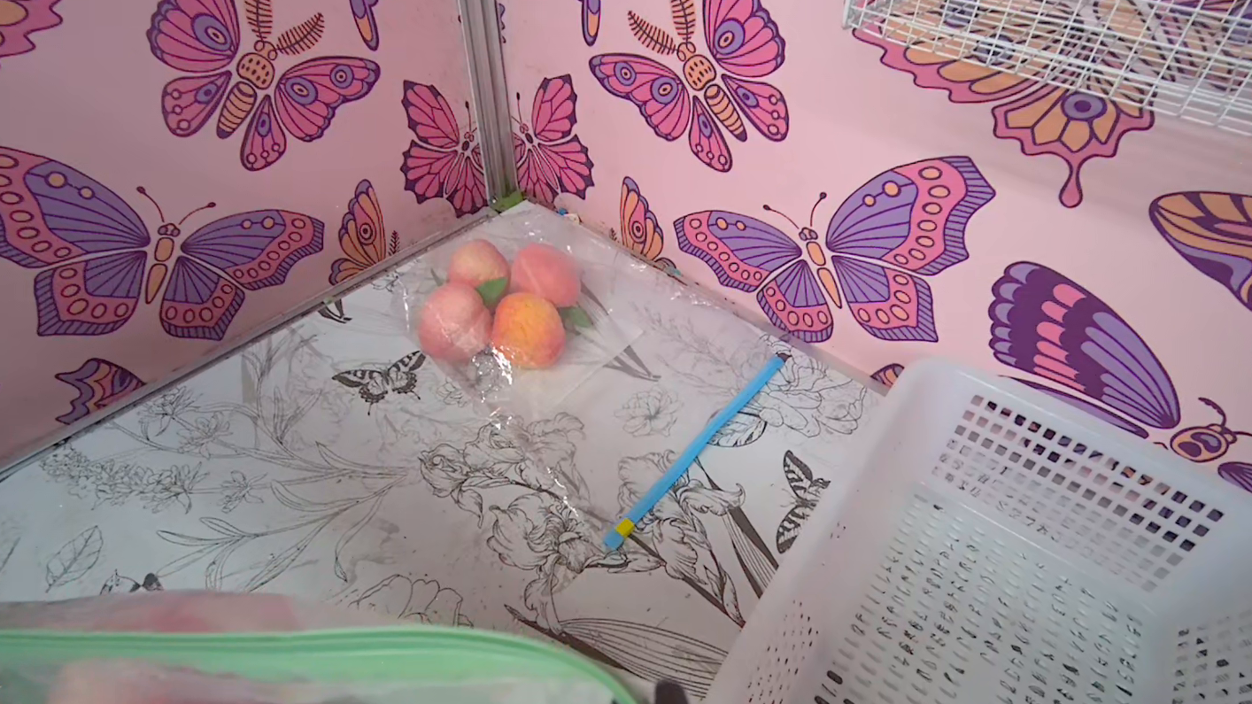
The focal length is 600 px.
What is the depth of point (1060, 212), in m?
0.451
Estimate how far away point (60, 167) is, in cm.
49.7
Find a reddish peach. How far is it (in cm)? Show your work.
Position in the image: (452, 318)
Edges: (421, 316), (490, 329)
Apparent size = √((490 - 421)² + (329 - 316)²) = 70 px
Real size ≈ 6.3 cm
Distance = focal length × real size / apparent size = 600 × 6.3 / 70 = 54.0 cm
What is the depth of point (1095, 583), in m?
0.454
